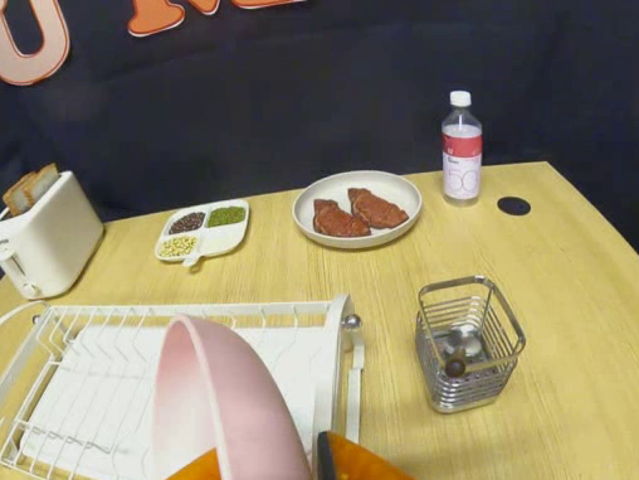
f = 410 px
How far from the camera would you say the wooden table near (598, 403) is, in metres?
Roughly 0.294 m from the viewpoint.

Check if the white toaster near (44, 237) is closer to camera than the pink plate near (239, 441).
No.

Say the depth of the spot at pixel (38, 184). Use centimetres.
The depth is 56.2 cm.

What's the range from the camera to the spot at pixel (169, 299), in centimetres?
Somewhere near 52.2 cm.

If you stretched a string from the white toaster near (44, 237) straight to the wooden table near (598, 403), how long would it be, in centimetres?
74.3 cm

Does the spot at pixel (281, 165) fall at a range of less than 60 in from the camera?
Yes.

